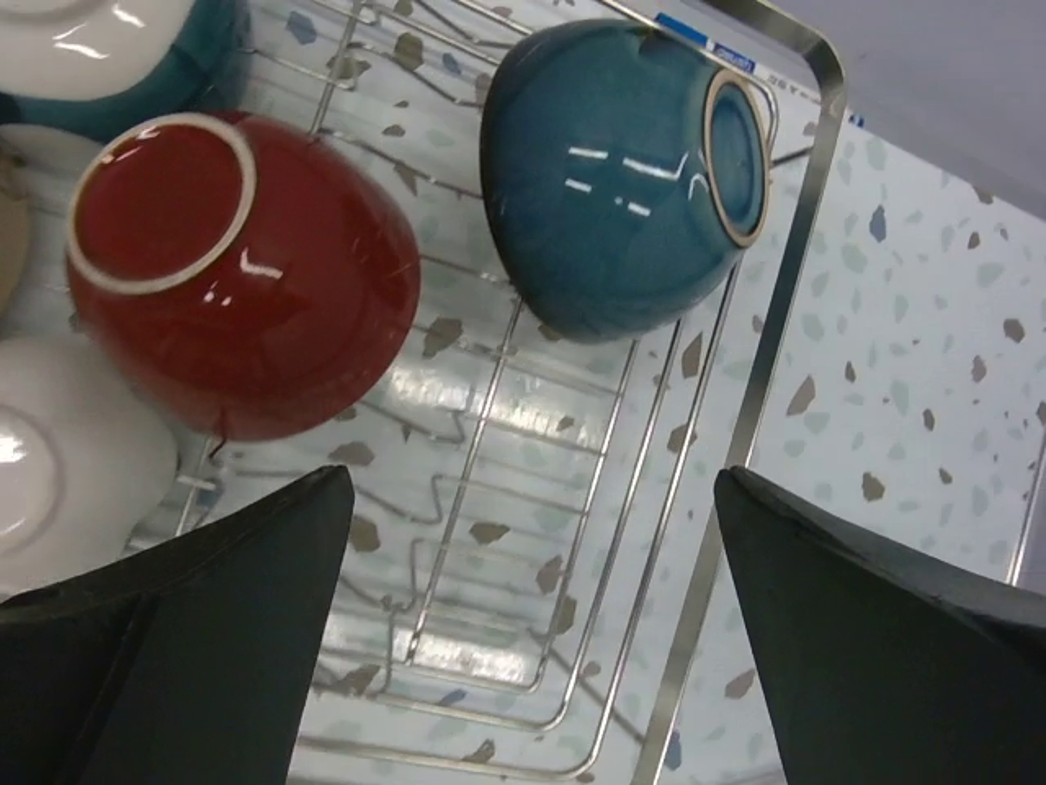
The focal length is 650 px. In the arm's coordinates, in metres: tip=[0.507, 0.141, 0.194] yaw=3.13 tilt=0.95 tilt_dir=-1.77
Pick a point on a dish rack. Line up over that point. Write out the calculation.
Dish rack: pixel (502, 576)
Where the gripper would land: (442, 456)
Gap right in the picture ≈ 0.032 m
Gap up in the picture ≈ -0.062 m
Picture right, in the arm's axes = (cos(yaw), sin(yaw)) = (cos(3.13), sin(3.13)) = (-1.000, 0.012)
Picture up, in the arm's axes = (-sin(yaw), cos(yaw)) = (-0.012, -1.000)
Move = gap right × picture right + gap up × picture up = 0.032 × (-1.000, 0.012) + (-0.062) × (-0.012, -1.000) = (-0.031, 0.062) m
Goal = tip + move = (0.507, 0.141) + (-0.031, 0.062) = (0.476, 0.203) m
Length of the move = √((-0.031)² + 0.062²) = 0.069 m
Lined up before moving (within 0.02 m)? 0.069 ≥ 0.02, so no
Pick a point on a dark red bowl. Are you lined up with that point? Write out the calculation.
Dark red bowl: pixel (245, 273)
Where the gripper would land: (442, 456)
Gap right in the picture ≈ -0.071 m
Gap up in the picture ≈ 0.055 m
Picture right, in the arm's axes = (cos(yaw), sin(yaw)) = (cos(3.13), sin(3.13)) = (-1.000, 0.012)
Picture up, in the arm's axes = (-sin(yaw), cos(yaw)) = (-0.012, -1.000)
Move = gap right × picture right + gap up × picture up = -0.071 × (-1.000, 0.012) + 0.055 × (-0.012, -1.000) = (0.070, -0.056) m
Goal = tip + move = (0.507, 0.141) + (0.070, -0.056) = (0.577, 0.085) m
Length of the move = √(0.070² + (-0.056)²) = 0.090 m
Lined up (within 0.02 m)? 0.090 ≥ 0.02, so no
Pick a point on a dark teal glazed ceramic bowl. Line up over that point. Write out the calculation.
Dark teal glazed ceramic bowl: pixel (623, 146)
Where the gripper would land: (442, 456)
Gap right in the picture ≈ 0.041 m
Gap up in the picture ≈ 0.102 m
Picture right, in the arm's axes = (cos(yaw), sin(yaw)) = (cos(3.13), sin(3.13)) = (-1.000, 0.012)
Picture up, in the arm's axes = (-sin(yaw), cos(yaw)) = (-0.012, -1.000)
Move = gap right × picture right + gap up × picture up = 0.041 × (-1.000, 0.012) + 0.102 × (-0.012, -1.000) = (-0.042, -0.102) m
Goal = tip + move = (0.507, 0.141) + (-0.042, -0.102) = (0.465, 0.039) m
Length of the move = √((-0.042)² + (-0.102)²) = 0.110 m
Lined up before moving (within 0.02 m)? 0.110 ≥ 0.02, so no
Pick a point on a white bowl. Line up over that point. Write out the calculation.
White bowl: pixel (89, 457)
Where the gripper would land: (442, 456)
Gap right in the picture ≈ -0.130 m
Gap up in the picture ≈ 0.001 m
Picture right, in the arm's axes = (cos(yaw), sin(yaw)) = (cos(3.13), sin(3.13)) = (-1.000, 0.012)
Picture up, in the arm's axes = (-sin(yaw), cos(yaw)) = (-0.012, -1.000)
Move = gap right × picture right + gap up × picture up = -0.130 × (-1.000, 0.012) + 0.001 × (-0.012, -1.000) = (0.130, -0.003) m
Goal = tip + move = (0.507, 0.141) + (0.130, -0.003) = (0.637, 0.138) m
Length of the move = √(0.130² + (-0.003)²) = 0.130 m
Lined up before moving (within 0.02 m)? 0.130 ≥ 0.02, so no
